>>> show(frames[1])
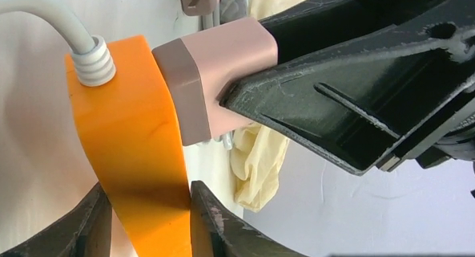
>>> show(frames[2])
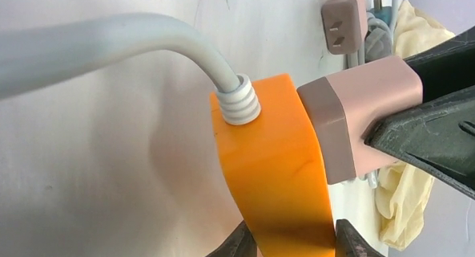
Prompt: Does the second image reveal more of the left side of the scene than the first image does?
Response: yes

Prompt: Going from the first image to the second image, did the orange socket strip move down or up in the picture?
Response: down

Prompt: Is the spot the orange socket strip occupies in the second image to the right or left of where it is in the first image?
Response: right

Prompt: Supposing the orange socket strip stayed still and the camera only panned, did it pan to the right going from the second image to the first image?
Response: yes

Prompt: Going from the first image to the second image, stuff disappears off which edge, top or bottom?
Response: bottom

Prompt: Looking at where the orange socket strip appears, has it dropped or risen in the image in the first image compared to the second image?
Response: risen

